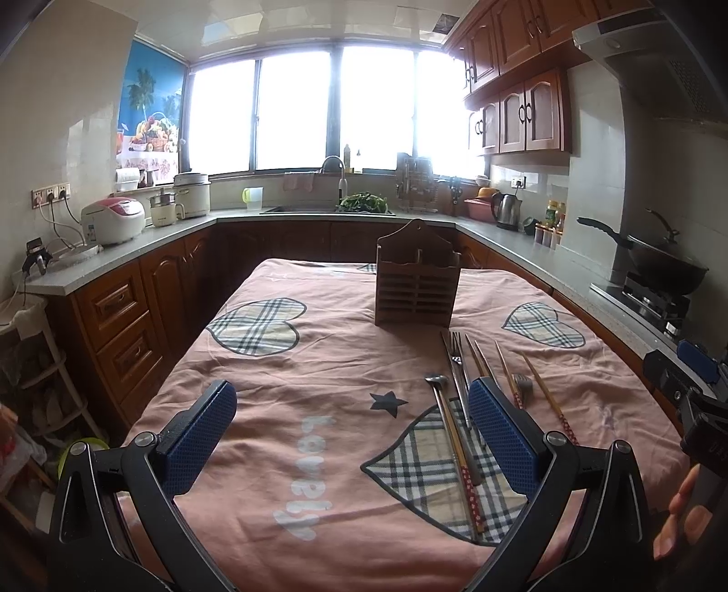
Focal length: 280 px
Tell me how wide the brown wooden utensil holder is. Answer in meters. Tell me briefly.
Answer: Maybe 0.14 meters.
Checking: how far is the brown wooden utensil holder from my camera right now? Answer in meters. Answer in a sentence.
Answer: The camera is 0.46 meters from the brown wooden utensil holder.
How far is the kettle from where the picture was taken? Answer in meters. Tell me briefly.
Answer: Roughly 1.47 meters.
